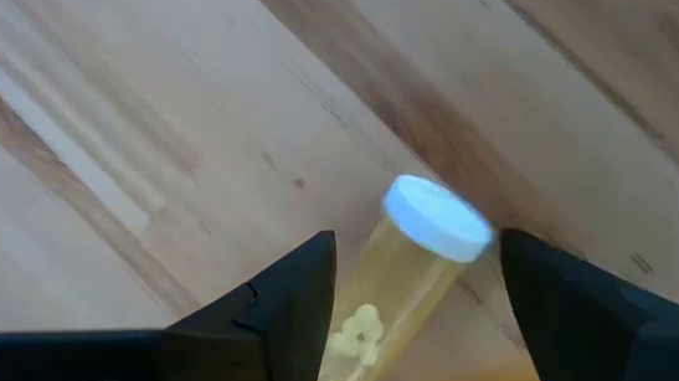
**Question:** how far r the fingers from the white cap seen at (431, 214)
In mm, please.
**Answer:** about 13 millimeters

